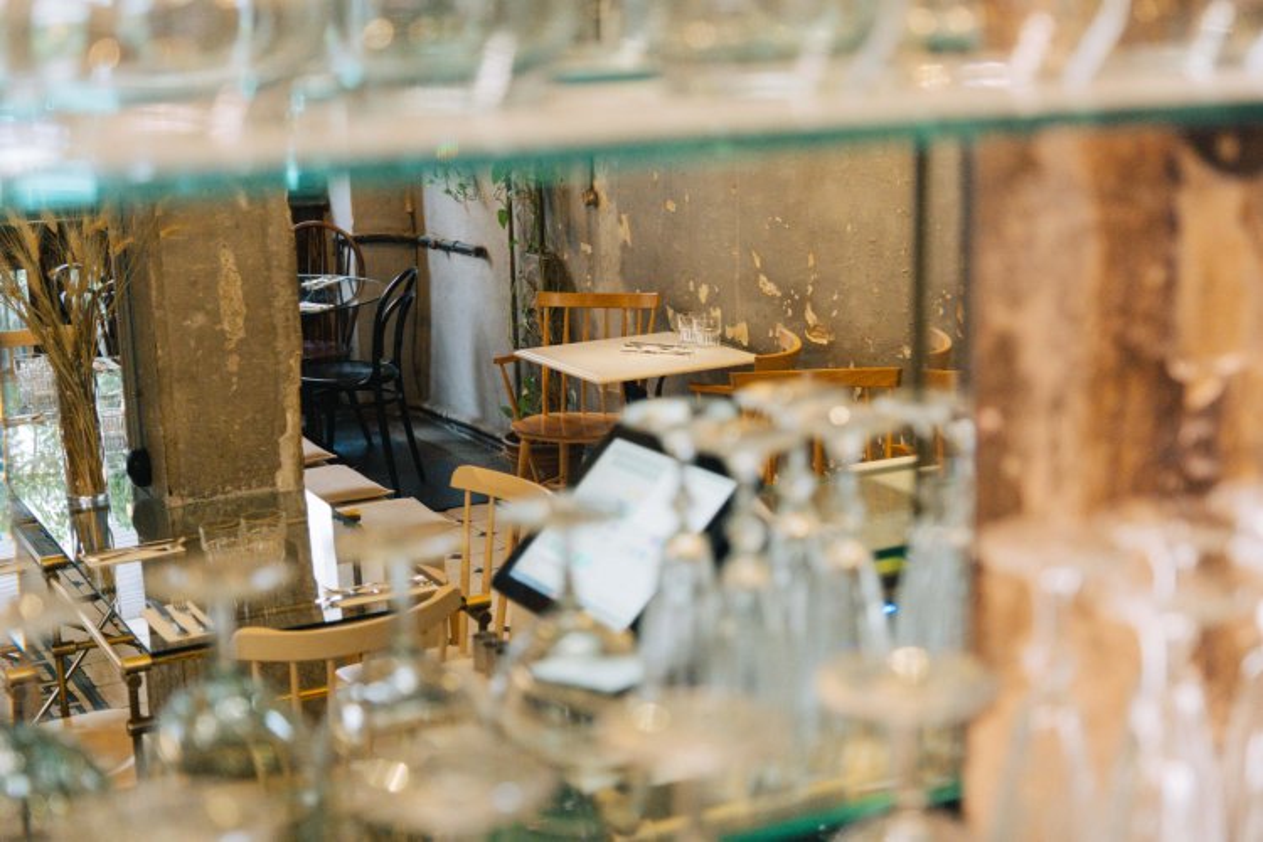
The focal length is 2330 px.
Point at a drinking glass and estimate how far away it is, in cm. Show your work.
Position in the image: (750, 566)
Edge pixels: (730, 405), (760, 701)
Span in pixels = √((760 − 730)² + (701 − 405)²) = 298 px
True span ≈ 21.0 cm
Depth = focal length × true span / span in pixels = 2330 × 21.0 / 298 = 164.2 cm
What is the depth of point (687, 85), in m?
1.561
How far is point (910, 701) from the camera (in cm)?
157.3
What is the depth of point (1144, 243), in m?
1.645
